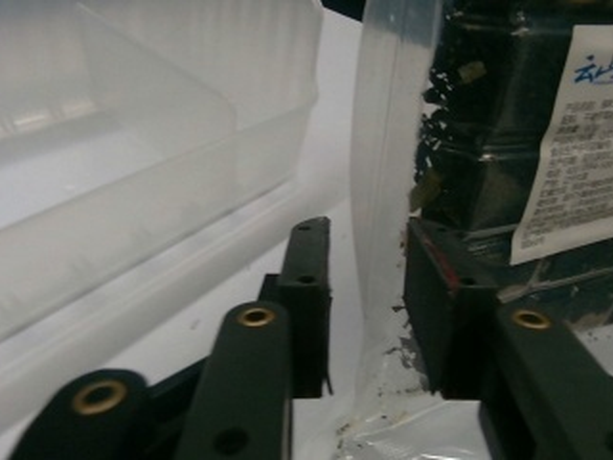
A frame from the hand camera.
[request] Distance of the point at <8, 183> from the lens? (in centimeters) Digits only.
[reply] 20.8
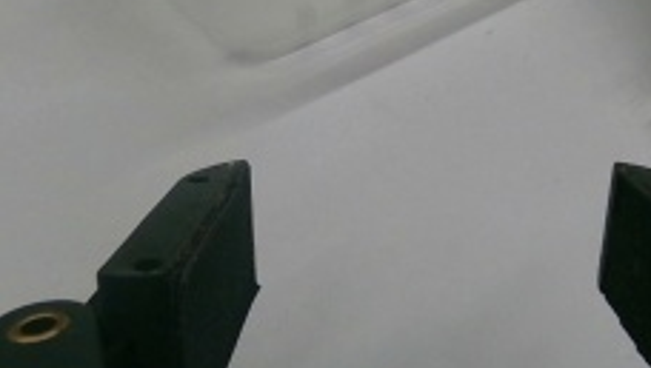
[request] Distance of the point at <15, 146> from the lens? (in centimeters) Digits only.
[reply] 22.9
